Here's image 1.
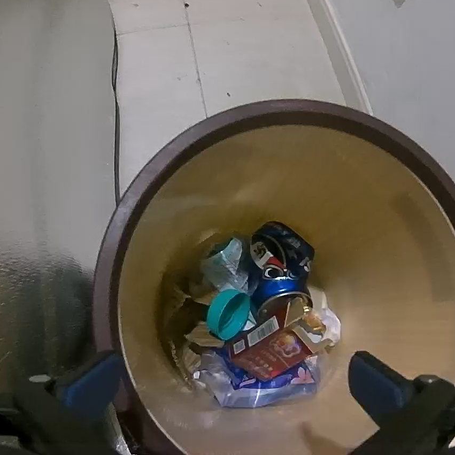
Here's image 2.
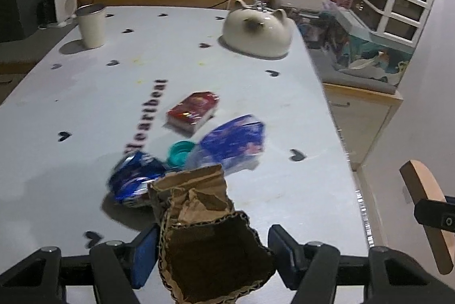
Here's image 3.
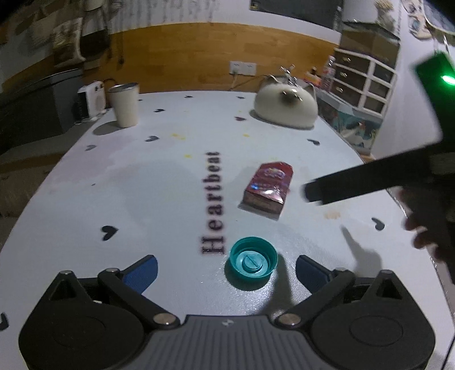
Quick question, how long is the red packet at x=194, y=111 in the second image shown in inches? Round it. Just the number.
4
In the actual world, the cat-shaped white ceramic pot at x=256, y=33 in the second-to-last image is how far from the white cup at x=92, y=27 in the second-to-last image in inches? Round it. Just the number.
16
